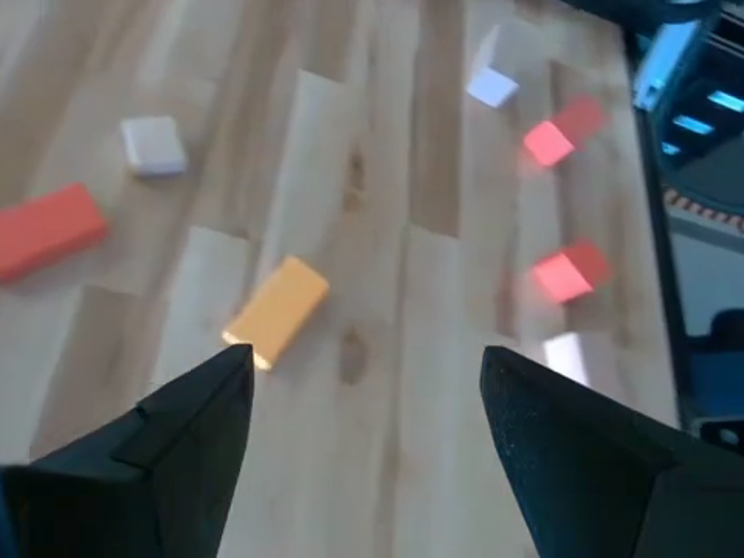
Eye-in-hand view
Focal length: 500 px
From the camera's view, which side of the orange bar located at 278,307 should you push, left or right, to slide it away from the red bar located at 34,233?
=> left
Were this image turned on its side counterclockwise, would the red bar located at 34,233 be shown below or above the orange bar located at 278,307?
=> below
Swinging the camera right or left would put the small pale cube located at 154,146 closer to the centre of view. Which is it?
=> left
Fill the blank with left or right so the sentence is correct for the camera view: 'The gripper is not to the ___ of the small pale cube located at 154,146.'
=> left
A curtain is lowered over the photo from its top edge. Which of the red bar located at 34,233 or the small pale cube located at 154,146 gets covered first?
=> the small pale cube
